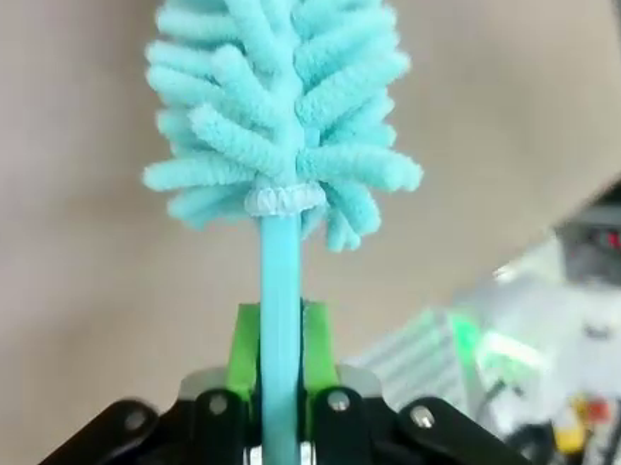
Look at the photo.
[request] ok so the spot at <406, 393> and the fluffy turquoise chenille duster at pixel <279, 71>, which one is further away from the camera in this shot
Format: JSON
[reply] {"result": "spot at <406, 393>"}
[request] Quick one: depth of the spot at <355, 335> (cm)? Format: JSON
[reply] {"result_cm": 35.5}
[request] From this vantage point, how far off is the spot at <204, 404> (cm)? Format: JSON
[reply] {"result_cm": 11.0}
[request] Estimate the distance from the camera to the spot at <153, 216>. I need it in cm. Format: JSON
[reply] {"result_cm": 27.8}
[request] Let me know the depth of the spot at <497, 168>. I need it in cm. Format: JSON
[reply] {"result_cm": 41.9}
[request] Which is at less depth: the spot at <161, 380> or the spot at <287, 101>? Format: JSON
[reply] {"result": "spot at <287, 101>"}
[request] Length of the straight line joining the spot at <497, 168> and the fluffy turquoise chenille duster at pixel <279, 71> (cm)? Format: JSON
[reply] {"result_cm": 35.1}
